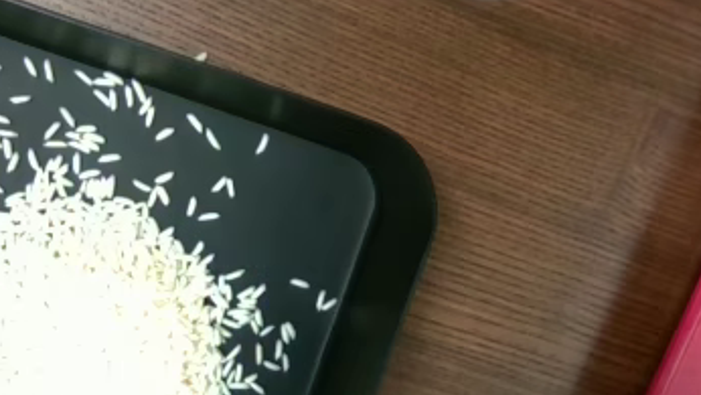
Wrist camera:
Q: What's the length of the vector from the point at (663, 308) to the point at (286, 167) (mm)? Just the number.
A: 143
Q: What's the distance between the point at (373, 156) and the point at (458, 49) (mm)? Just the number.
A: 44
Q: What's the z-distance of the point at (373, 156) from the camera (mm)? Just the number.
A: 212
Q: Camera distance of the point at (458, 49) (mm)? Just the number.
A: 216
Q: From the camera, how far is the point at (351, 49) (mm)? Just the number.
A: 212
Q: What is the depth value of the point at (286, 167) (mm)? Just the number.
A: 210
